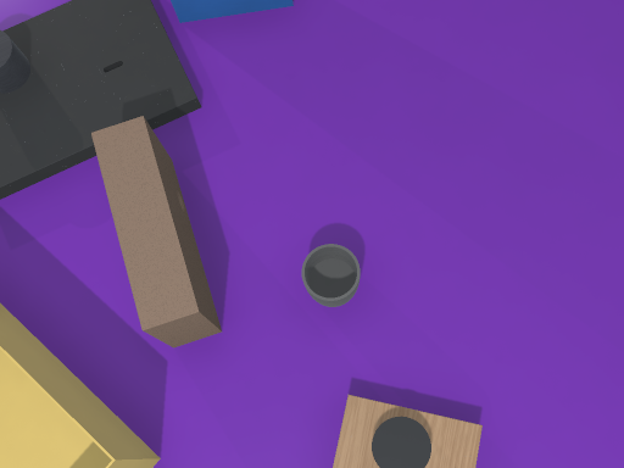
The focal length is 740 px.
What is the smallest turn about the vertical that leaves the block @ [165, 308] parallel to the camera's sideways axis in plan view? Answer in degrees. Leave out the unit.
72
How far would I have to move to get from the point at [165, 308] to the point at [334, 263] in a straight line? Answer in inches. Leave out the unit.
6.4
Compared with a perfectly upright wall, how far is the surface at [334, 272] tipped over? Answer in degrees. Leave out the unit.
90
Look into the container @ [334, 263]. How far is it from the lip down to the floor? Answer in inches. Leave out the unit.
1.3
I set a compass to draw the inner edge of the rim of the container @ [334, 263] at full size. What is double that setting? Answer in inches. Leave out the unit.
1.7
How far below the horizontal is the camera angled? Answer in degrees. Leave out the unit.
73
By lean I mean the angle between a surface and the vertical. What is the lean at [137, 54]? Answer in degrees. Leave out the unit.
90
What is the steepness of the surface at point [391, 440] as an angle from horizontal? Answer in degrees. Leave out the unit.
0
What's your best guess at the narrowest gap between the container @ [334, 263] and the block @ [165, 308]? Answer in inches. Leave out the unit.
3.2
